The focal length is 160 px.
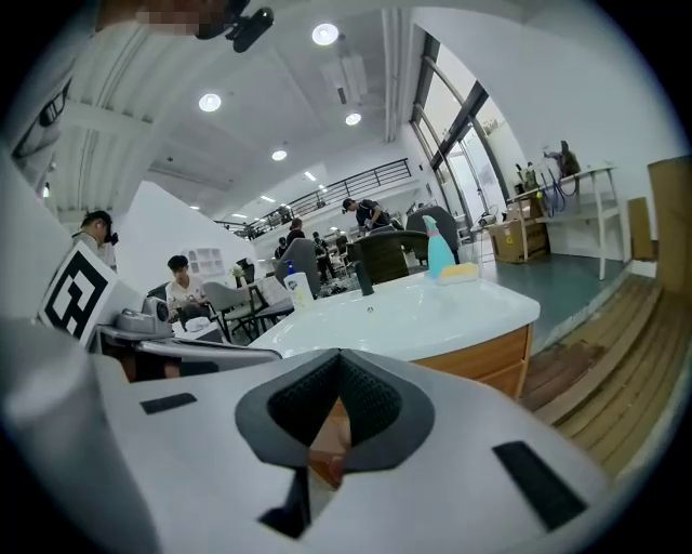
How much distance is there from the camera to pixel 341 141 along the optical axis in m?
5.519

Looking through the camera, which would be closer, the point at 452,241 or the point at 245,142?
the point at 452,241

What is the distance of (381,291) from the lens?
21.15 inches

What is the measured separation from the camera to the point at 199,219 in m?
3.312

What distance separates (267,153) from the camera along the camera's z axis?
5.166 meters

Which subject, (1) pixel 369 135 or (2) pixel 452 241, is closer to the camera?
(2) pixel 452 241

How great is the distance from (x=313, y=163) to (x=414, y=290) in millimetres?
7395

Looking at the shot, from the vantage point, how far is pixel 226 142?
391.8 cm

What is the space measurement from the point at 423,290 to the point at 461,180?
4517 mm

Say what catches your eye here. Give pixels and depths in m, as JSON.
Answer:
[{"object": "cabinet", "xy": [488, 352], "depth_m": 0.183}]

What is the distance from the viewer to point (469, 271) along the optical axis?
1.132ft

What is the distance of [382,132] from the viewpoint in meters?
5.330

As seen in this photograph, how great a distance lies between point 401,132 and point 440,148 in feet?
7.619

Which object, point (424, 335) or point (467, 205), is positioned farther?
point (467, 205)

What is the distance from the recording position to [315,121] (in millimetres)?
4384

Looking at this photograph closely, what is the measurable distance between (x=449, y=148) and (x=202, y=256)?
6536 millimetres

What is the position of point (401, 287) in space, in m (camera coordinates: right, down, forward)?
(0.186, 0.049, 0.502)

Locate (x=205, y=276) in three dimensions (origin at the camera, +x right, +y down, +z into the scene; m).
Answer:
(-3.149, 0.107, 3.108)
